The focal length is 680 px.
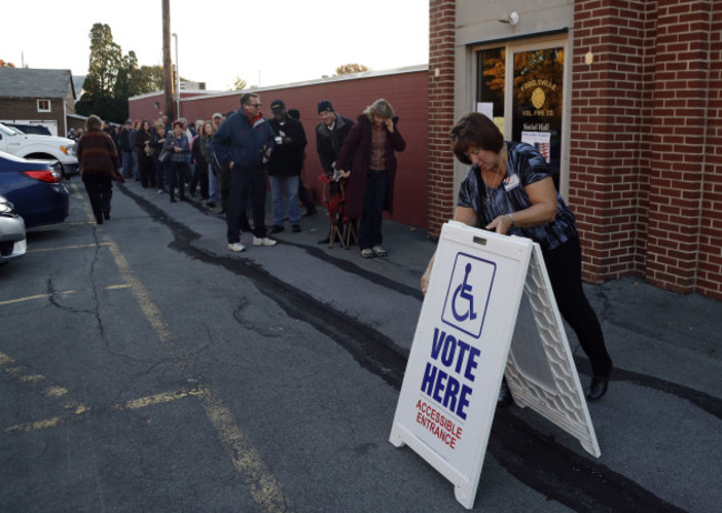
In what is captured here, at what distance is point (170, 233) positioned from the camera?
1116cm

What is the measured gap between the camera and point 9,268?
28.5 ft

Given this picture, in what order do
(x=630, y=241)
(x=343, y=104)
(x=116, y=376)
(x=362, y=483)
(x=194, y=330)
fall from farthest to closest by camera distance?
(x=343, y=104) → (x=630, y=241) → (x=194, y=330) → (x=116, y=376) → (x=362, y=483)

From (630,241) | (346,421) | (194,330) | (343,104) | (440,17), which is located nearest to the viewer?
(346,421)

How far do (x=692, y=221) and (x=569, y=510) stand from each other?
13.3 ft

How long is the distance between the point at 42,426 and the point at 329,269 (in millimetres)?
4448

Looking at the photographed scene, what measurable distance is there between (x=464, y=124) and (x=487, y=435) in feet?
5.26

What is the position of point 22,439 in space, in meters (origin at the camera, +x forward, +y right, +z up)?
(3.99, -1.98, -1.07)

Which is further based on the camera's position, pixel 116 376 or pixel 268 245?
pixel 268 245

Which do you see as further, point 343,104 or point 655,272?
point 343,104

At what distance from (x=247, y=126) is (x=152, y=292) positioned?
9.89ft

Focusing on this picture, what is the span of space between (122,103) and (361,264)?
6386cm

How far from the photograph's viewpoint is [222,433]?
400 centimetres

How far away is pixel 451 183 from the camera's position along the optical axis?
30.3 ft

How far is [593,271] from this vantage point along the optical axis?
6898 millimetres

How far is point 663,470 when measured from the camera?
350 centimetres

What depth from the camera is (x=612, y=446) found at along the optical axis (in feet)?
12.3

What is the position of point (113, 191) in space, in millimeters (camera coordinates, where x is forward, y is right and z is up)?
(18734, -6783, 1783)

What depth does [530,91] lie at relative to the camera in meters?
7.91

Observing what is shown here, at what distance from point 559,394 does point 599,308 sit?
2883 mm

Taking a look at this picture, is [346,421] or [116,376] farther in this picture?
[116,376]

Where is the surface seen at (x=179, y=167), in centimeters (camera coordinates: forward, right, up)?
(1557, -414, 204)

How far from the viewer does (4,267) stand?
28.8ft
